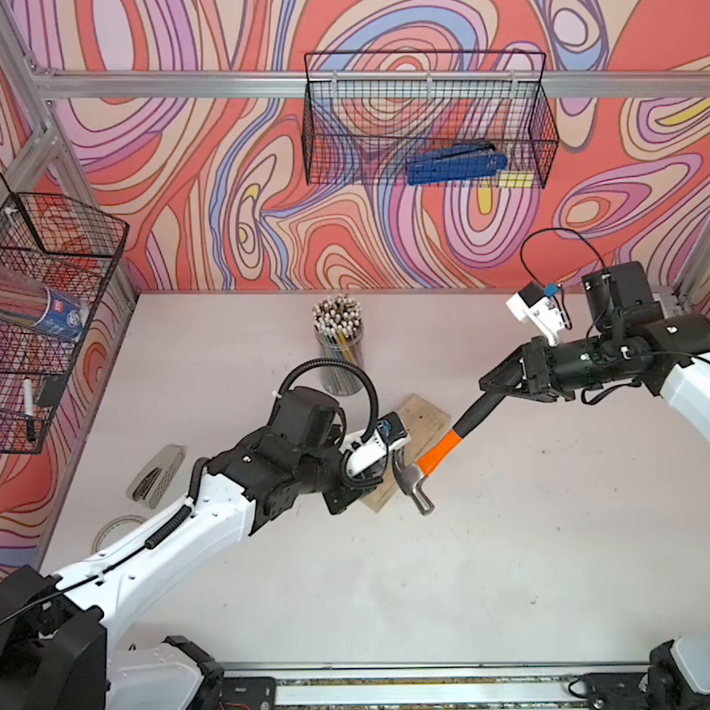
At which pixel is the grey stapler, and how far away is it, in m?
(150, 481), 0.926 m
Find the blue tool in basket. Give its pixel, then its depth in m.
(451, 161), 0.837 m
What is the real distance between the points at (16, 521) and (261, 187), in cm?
68.3
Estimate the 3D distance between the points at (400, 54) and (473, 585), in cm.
81.7
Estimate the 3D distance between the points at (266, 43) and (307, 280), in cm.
47.9
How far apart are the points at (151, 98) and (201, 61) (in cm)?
11.0
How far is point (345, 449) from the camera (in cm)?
71.5
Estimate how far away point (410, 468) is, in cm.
79.3
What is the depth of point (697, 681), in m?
0.627
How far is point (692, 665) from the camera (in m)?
0.630
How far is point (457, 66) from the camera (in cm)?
92.6
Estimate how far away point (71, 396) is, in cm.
105.0
